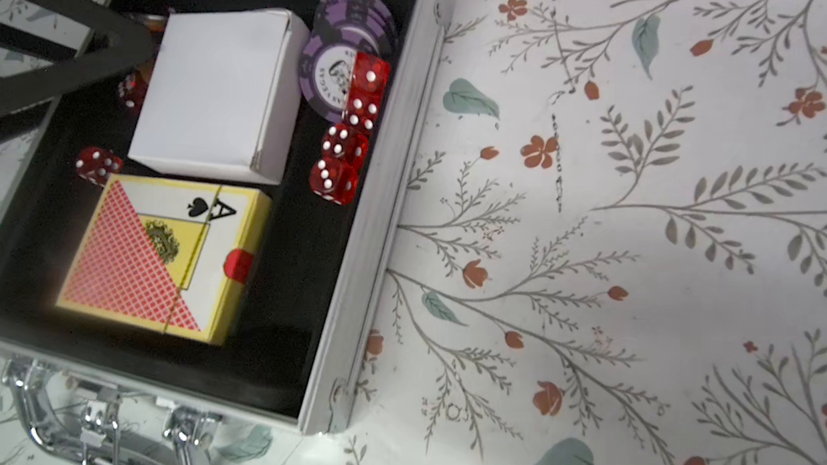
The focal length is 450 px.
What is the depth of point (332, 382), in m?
0.170
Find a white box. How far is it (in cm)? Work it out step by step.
Pixel: (222, 100)
Edge pixels: (202, 177), (241, 11)
Span in the image = sqrt((241 - 202)^2 + (177 - 11)^2) = 171 px
Actual span ≈ 8.0 cm
Depth = focal length * actual span / span in the image = 450 * 8.0 / 171 = 21.1 cm
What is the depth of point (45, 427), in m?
0.214
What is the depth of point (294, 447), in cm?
19.1
